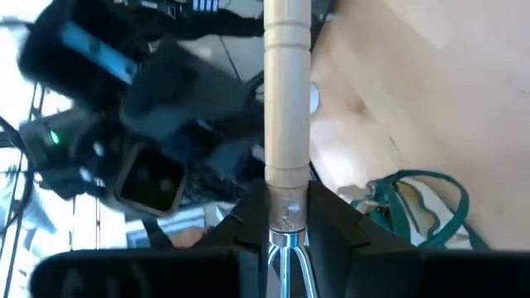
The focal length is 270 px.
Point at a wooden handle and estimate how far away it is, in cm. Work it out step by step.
Location: (286, 201)
Endpoints: (265, 115), (309, 115)
Apparent size = 309 − 265 = 44 px
Physical size ≈ 1.4 cm
Depth = focal length × physical size ÷ apparent size = 270 × 1.4 ÷ 44 = 8.6 cm
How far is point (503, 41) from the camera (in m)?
0.285
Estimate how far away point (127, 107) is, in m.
0.148
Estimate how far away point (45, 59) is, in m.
0.138
